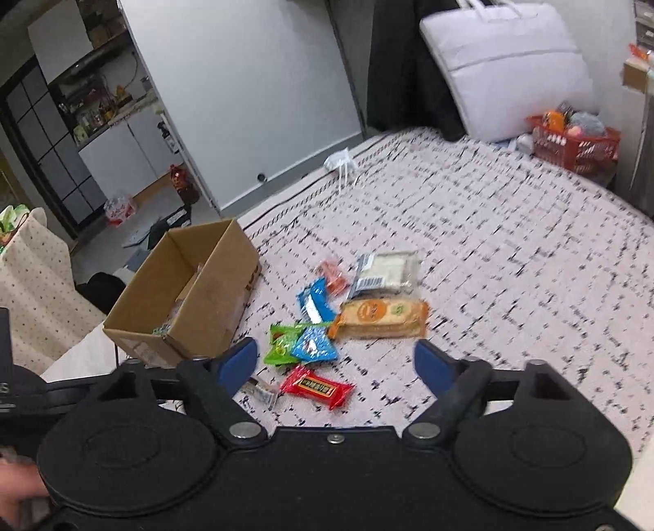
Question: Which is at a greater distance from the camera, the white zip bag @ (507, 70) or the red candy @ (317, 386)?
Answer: white zip bag

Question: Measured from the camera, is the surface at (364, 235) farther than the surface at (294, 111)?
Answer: no

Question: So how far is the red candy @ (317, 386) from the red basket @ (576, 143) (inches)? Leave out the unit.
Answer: 20.7

